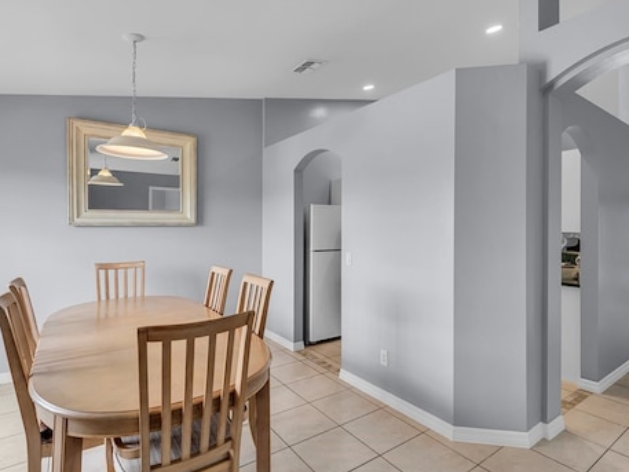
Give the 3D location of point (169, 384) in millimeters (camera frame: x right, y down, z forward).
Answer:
(-472, 489, 1340)

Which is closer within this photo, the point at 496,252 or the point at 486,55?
the point at 496,252

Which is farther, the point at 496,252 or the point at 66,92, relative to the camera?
the point at 66,92

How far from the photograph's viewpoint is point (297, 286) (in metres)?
4.13

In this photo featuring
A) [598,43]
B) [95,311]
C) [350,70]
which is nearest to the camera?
[598,43]

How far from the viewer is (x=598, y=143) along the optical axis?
2.95 meters

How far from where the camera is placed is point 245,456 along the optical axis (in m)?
2.35

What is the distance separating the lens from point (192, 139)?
4.21 meters

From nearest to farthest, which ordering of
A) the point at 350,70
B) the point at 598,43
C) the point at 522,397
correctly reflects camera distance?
the point at 598,43 < the point at 522,397 < the point at 350,70

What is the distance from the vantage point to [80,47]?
2.85 meters

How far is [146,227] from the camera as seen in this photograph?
4099 mm

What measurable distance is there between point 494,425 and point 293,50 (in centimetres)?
304

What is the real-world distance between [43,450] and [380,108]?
2.78 m

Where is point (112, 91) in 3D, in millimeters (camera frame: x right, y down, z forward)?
(-1911, -1383, 3782)

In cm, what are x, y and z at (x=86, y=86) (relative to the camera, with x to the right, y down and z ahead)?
(-203, -135, 357)

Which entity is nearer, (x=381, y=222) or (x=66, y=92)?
(x=381, y=222)

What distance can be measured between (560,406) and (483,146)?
72.9 inches

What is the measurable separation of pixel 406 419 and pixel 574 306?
179cm

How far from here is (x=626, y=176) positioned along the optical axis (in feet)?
10.7

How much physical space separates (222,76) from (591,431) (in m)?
3.97

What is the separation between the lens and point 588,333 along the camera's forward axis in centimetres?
301

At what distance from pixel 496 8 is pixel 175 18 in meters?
2.14

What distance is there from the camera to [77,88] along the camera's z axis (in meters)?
3.62
